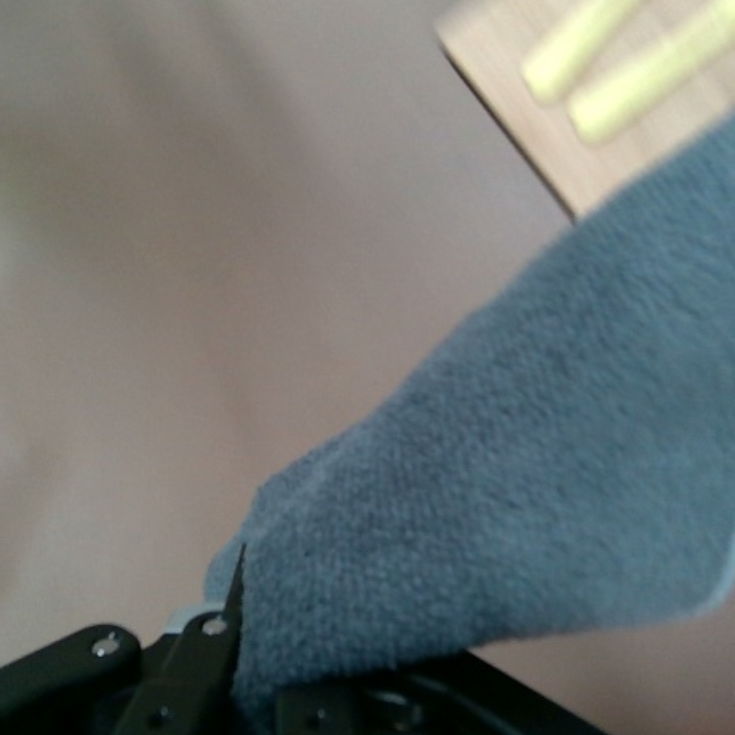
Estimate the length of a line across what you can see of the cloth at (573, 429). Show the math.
Physical size: about 7.5 cm
Opposite edges: (476, 313), (717, 603)
Size in the image = sqrt((717 - 476)^2 + (603 - 313)^2) = 377 px
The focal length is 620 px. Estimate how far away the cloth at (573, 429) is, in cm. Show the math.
Distance = focal length * physical size / size in the image = 620 * 7.5 / 377 = 12.3 cm
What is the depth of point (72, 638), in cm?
11.1
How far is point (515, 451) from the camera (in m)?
0.120
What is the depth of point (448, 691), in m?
0.098
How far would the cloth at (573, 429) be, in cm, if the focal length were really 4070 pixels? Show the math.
Distance = focal length * physical size / size in the image = 4070 * 7.5 / 377 = 81.0 cm
